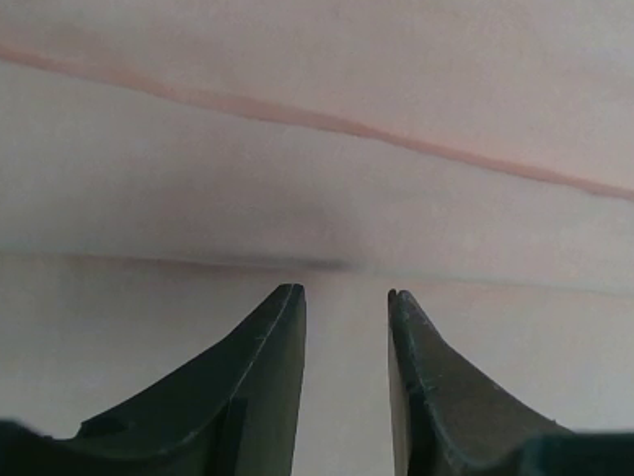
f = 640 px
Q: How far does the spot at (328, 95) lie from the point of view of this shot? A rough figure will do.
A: 6 in.
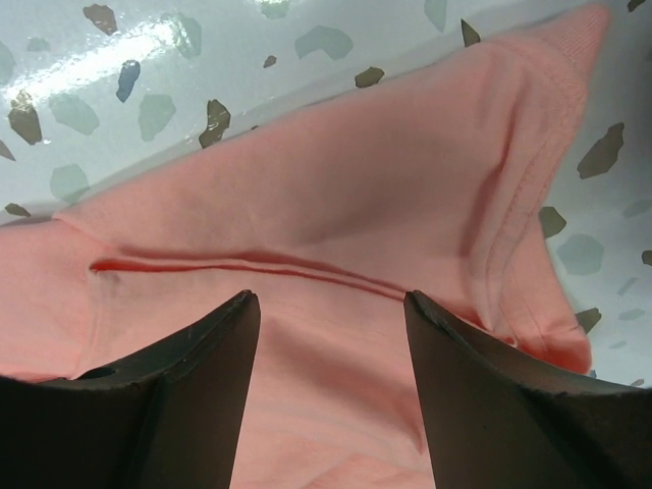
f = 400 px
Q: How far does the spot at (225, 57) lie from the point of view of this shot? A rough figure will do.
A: 6 in.
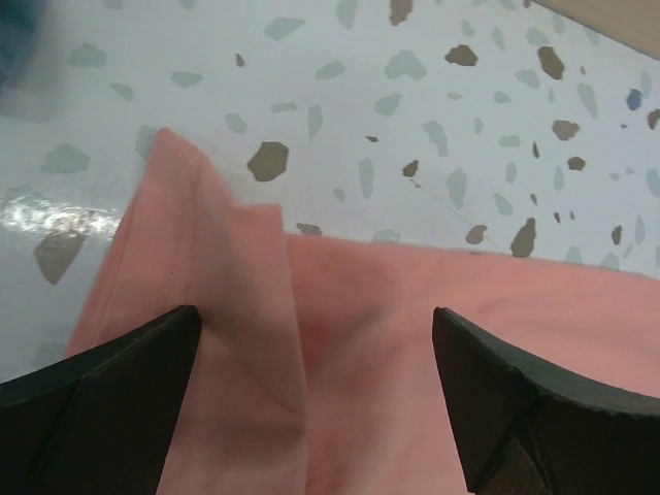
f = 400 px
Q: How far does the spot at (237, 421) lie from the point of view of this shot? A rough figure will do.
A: 6 in.
